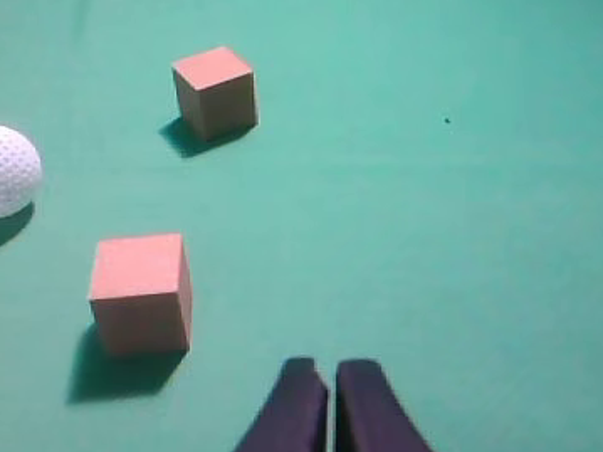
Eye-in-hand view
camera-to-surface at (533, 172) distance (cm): 37.2
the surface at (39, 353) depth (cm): 31.0
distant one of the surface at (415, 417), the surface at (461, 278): surface at (461, 278)
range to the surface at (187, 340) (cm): 30.2
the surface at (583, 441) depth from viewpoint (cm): 26.6
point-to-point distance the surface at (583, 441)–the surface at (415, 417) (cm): 5.3
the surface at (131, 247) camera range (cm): 30.4
